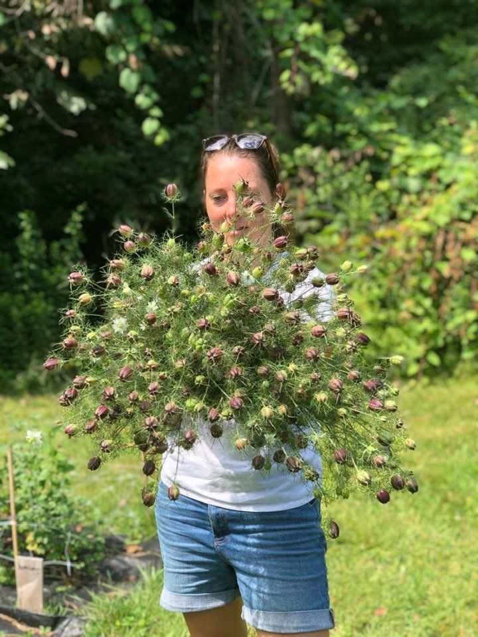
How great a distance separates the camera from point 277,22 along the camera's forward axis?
6.46 meters

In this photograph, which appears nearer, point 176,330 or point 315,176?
point 176,330

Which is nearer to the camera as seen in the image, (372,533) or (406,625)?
(406,625)

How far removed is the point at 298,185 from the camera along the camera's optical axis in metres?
6.82

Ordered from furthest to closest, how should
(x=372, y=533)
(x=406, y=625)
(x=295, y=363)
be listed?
1. (x=372, y=533)
2. (x=406, y=625)
3. (x=295, y=363)

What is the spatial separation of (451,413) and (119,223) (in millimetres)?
3348

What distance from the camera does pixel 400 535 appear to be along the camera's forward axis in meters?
3.55

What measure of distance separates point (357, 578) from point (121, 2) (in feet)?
13.2

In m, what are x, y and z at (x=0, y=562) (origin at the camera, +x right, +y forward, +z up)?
(-0.90, 2.90, -0.92)

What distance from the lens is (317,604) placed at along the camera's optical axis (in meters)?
1.62

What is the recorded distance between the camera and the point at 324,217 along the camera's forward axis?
6.45 meters

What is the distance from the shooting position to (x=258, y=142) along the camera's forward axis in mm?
1787

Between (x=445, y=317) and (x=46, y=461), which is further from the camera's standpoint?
(x=445, y=317)

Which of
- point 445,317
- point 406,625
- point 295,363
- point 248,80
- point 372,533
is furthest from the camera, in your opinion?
point 248,80

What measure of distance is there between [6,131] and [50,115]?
1.39 feet

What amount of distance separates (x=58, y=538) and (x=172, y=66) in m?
5.49

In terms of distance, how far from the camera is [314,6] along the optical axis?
309 inches

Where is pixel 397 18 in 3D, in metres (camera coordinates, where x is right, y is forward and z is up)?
(2.04, 9.95, 3.87)

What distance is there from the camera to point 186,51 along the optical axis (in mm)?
7215

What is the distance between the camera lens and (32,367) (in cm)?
629

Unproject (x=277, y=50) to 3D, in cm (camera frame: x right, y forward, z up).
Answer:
(34, 695, 242)

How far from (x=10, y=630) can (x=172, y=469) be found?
48.4 inches

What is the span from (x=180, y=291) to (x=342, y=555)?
2.27 metres
